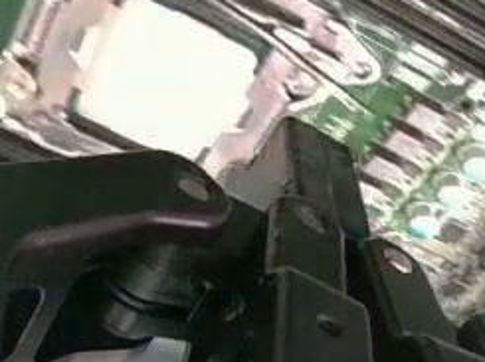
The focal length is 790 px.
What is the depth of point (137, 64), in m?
0.214
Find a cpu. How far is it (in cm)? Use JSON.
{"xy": [165, 72], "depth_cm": 21.5}
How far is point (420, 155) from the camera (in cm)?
23.7
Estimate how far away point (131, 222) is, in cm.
9.9
